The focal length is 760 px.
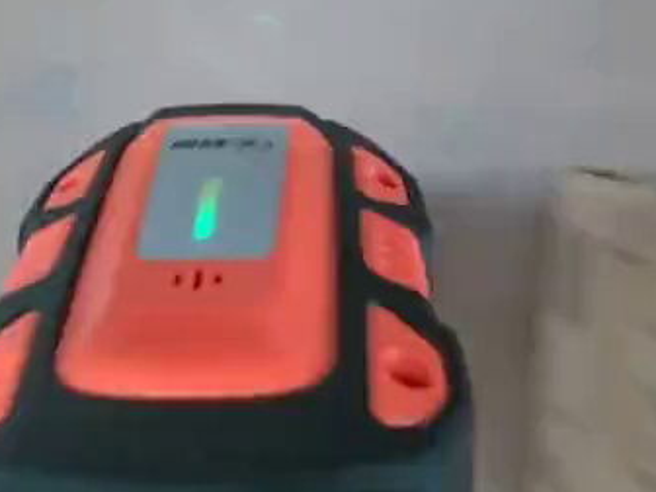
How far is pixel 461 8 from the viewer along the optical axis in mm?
374

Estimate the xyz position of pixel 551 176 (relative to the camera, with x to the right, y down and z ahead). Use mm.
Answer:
(111, -34, 386)

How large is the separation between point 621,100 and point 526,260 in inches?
3.53

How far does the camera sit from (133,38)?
380 millimetres

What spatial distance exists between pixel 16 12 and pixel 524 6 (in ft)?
0.821

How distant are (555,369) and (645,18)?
0.568 feet

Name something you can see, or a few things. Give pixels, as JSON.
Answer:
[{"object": "scanner", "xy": [202, 389]}]

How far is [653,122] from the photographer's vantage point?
381 millimetres

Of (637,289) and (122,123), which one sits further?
(122,123)

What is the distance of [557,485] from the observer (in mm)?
359

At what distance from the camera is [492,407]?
40.7cm

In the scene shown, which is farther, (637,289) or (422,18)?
(422,18)

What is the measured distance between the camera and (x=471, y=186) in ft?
1.273

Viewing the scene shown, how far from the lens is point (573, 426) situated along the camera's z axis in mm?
337

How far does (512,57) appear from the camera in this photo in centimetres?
37.7

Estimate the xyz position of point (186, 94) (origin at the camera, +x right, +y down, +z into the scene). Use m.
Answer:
(-0.072, -0.076, 0.384)

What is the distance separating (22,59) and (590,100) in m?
0.284
